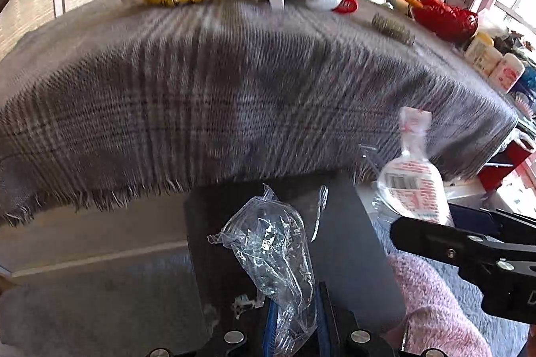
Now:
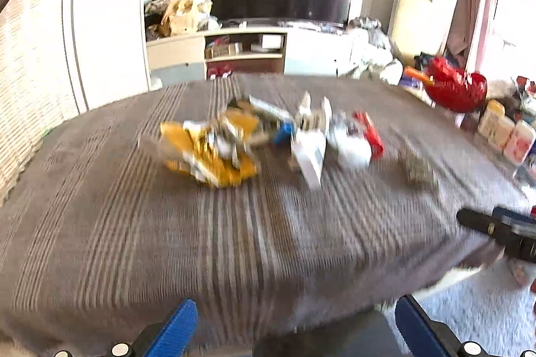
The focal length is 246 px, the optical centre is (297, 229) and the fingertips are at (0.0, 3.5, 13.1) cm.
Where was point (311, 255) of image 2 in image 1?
[260, 26]
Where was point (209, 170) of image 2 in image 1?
out of view
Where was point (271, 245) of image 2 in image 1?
[216, 22]
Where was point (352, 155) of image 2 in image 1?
out of view
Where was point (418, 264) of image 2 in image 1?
[392, 100]
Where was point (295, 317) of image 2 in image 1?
[237, 132]
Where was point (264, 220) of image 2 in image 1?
[215, 14]
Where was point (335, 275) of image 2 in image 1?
[288, 56]
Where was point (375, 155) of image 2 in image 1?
[347, 10]
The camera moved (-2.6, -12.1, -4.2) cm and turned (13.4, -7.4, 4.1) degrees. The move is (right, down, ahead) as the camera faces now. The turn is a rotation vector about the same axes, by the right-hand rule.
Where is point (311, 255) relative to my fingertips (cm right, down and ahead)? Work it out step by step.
Same point in image 1: (260, 26)
Lens distortion: too large to triangulate
Depth by eye ≈ 19.2 cm
Right of the camera = (x - centre x) × depth / focal length = (311 - 297) × 19.2 / 246 = 1.1 cm
Down from the camera = (y - centre y) × depth / focal length = (255 - 229) × 19.2 / 246 = 2.0 cm
Offset = (right, down, depth) - fingertips = (1.1, 2.0, 19.2) - (0.0, 3.5, 13.1) = (1.1, -1.5, 6.1) cm
Would the fingertips close on that exact spot? no
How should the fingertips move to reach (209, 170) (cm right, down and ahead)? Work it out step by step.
Same point in image 1: out of view, so can't triangulate
Depth by eye ≈ 21.3 cm
Right of the camera ≈ -8.2 cm
Down from the camera ≈ -5.5 cm
Offset = (right, down, depth) - fingertips = (-8.2, -5.5, 21.3) - (0.0, 3.5, 13.1) = (-8.2, -9.0, 8.2) cm
Would the fingertips close on that exact spot? no
